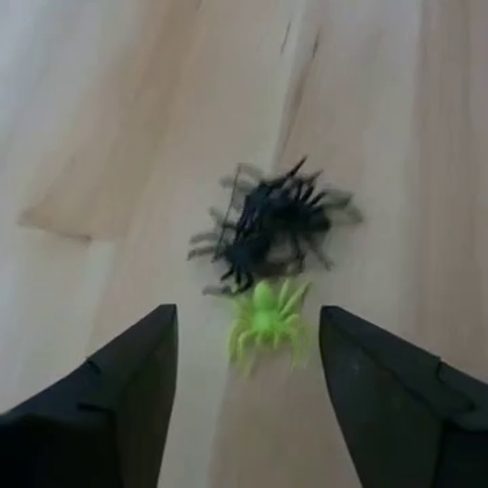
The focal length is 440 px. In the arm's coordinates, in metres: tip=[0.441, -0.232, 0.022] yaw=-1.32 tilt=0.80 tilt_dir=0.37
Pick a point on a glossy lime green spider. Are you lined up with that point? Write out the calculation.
Glossy lime green spider: at (267, 321)
Going straight down, the gripper lands at: (253, 342)
Offset right in the image ≈ 0.004 m
Offset up in the image ≈ 0.005 m
Image right, in the arm's axes = (cos(yaw), sin(yaw)) = (cos(-1.32), sin(-1.32)) = (0.248, -0.969)
Image up, in the arm's axes = (-sin(yaw), cos(yaw)) = (0.969, 0.248)
Move = offset right * image right + offset up * image up = 0.004 * (0.248, -0.969) + 0.005 * (0.969, 0.248) = (0.006, -0.003) m
Target = tip + move = (0.441, -0.232) + (0.006, -0.003) = (0.447, -0.235) m
Length of the move = sqrt(0.006^2 + (-0.003)^2) = 0.007 m
Lined up (within 0.02 m)? 0.007 < 0.02, so yes
